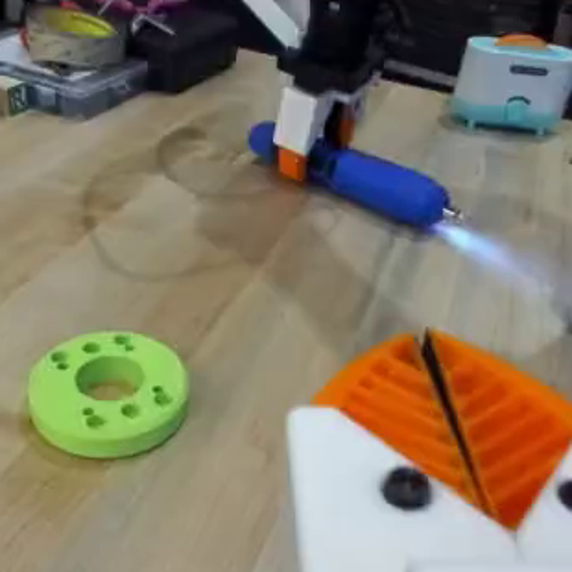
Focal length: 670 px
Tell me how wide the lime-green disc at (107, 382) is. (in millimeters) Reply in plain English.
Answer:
The true width of the lime-green disc at (107, 382) is 84 millimeters.
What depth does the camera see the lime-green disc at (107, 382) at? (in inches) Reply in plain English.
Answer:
Measured from the camera, the lime-green disc at (107, 382) is 15.5 inches away.
